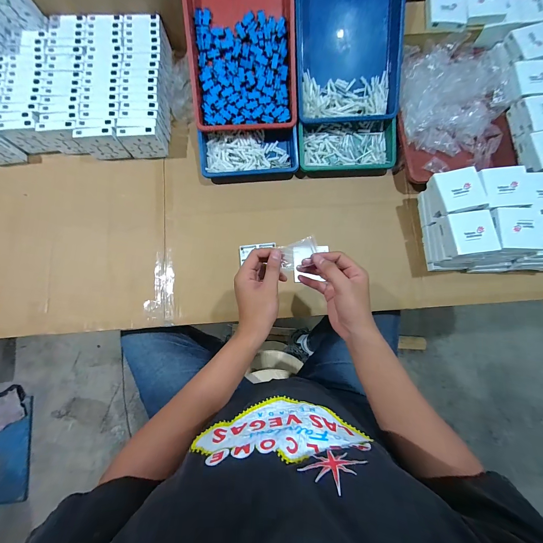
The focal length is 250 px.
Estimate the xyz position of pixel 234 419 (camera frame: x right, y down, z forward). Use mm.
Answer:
(-51, 204, 352)

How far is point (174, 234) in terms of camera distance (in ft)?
2.044

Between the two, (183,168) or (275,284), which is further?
(183,168)

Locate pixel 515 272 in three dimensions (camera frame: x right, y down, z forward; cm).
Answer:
(56.4, 0.3, 58.9)

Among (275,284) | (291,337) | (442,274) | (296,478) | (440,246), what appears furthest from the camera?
(291,337)

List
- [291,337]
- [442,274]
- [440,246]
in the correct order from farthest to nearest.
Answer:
[291,337] → [442,274] → [440,246]

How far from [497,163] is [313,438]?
0.724 m

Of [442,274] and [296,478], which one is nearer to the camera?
[296,478]

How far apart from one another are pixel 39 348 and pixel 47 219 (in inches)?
39.47

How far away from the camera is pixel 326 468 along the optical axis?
0.247 meters

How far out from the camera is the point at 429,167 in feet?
2.067

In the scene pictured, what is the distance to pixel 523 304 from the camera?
135.5 cm

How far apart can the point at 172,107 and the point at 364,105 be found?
1.567 ft

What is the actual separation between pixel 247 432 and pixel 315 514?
0.432 ft

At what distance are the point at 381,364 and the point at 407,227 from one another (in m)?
0.380

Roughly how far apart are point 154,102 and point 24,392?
149.1 centimetres

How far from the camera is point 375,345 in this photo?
1.234ft

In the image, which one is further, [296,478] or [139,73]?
[139,73]

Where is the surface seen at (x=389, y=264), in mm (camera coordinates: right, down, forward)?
(279, -16, 604)

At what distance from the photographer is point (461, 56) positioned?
0.611m

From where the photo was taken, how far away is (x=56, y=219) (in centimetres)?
64.2

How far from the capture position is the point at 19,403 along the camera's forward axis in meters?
1.210

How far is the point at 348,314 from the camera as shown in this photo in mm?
365
